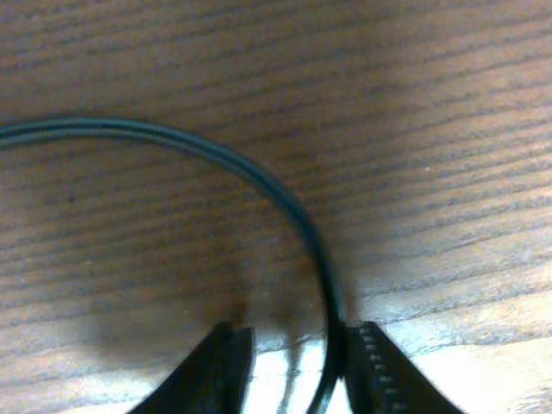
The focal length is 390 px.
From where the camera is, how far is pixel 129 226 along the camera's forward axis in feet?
0.307

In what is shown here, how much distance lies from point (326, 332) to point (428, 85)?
0.220 feet

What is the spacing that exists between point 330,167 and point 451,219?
3.4 cm

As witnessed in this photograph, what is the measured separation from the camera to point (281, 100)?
0.296 feet

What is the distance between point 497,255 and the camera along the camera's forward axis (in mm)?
98

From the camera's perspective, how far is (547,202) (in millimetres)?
97

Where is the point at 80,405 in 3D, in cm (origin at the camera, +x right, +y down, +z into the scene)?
(-5.0, 5.1, 10.1)

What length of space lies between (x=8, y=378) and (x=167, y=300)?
4.4 cm

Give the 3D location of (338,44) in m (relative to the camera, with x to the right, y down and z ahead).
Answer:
(0.015, -0.037, 0.088)

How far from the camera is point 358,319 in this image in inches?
3.94

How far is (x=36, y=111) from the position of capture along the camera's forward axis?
0.291 ft

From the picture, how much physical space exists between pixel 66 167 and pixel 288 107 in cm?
5.3

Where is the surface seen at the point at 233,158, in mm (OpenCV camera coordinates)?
(-10, -11, 92)

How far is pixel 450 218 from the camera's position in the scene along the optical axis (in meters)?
0.096

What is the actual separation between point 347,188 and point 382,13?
41 mm

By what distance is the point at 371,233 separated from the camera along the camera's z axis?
0.096m

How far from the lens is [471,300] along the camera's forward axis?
0.100m

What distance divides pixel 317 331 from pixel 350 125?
5.3cm
